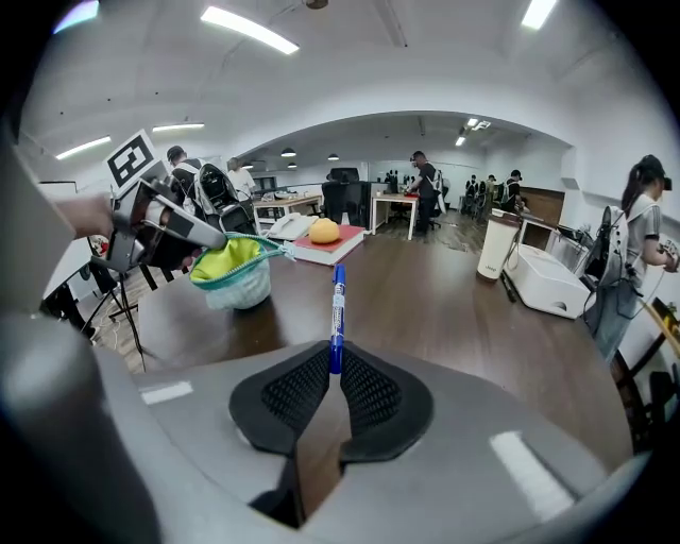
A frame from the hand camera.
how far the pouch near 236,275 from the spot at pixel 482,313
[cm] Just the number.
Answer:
44.6
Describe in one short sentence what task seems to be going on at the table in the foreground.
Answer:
One gripper seems to be holding a pouch open so that the other can put a marker into it.
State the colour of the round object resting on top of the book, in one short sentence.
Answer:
The round object on the book is yellow.
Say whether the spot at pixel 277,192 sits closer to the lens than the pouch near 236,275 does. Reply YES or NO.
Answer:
NO.
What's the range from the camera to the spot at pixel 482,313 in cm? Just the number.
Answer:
25.9
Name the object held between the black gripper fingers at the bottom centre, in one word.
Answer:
Marker
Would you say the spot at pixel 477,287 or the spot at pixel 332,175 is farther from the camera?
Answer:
spot at pixel 332,175
